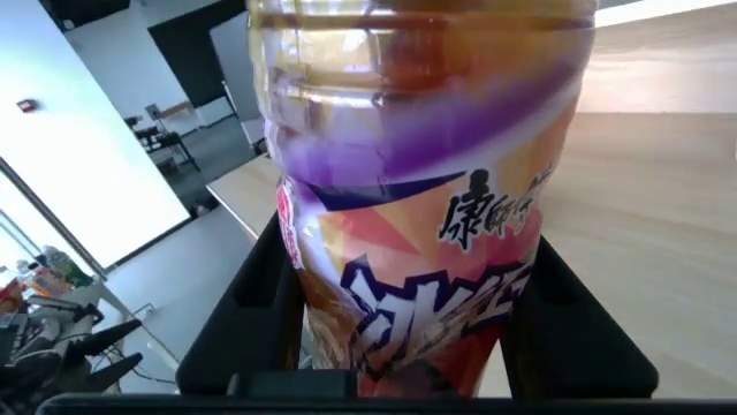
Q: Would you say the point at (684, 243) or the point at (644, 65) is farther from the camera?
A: The point at (644, 65) is more distant.
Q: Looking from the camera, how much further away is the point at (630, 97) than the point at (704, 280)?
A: by 243 mm
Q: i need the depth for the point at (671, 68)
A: Depth: 478 mm.
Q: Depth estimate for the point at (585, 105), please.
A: Somewhere near 599 mm.
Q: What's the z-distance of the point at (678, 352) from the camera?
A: I'd say 261 mm.
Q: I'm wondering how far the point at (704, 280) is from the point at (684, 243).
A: Roughly 44 mm.
